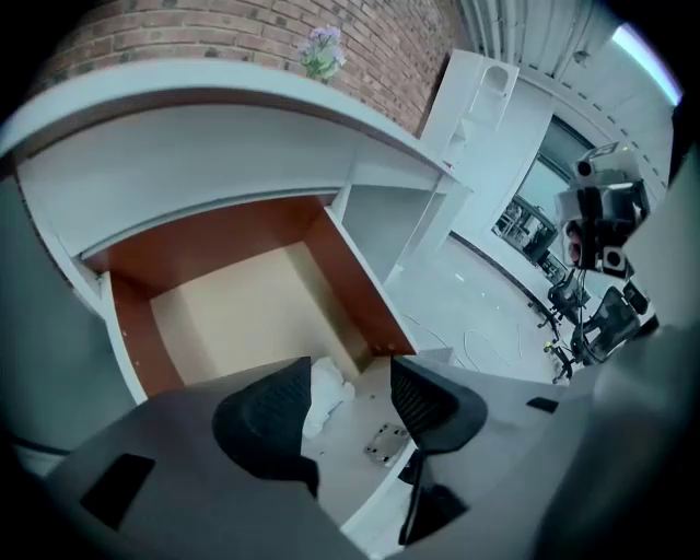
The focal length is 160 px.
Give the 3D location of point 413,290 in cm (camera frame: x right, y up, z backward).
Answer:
(47.5, -8.0, -118.9)

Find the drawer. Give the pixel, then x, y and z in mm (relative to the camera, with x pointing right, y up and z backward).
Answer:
[361, 286], at (18, -10, -267)

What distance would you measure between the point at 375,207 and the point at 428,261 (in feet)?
3.412

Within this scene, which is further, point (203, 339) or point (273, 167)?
point (203, 339)

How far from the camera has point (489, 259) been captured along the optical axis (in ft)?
7.222

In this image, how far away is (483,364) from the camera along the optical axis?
0.824 metres

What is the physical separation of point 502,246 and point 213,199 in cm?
323.1

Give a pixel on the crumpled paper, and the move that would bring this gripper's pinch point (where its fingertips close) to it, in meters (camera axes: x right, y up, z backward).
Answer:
[327,396], offset (-0.041, -0.116, -0.100)

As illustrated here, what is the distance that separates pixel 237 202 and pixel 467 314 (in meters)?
1.501

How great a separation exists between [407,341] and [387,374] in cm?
6.0

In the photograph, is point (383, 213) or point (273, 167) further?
point (383, 213)

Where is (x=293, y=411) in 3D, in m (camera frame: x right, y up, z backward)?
(-0.030, -0.069, -0.071)

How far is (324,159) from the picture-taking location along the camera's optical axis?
0.567ft

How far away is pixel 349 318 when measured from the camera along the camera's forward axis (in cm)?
31.6

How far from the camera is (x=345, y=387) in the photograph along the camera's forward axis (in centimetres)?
22.9

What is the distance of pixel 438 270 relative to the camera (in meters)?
1.499

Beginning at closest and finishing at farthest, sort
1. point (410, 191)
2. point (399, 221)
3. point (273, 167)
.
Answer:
1. point (273, 167)
2. point (410, 191)
3. point (399, 221)

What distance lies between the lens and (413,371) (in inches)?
2.82

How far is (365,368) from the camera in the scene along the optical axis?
11.45 inches
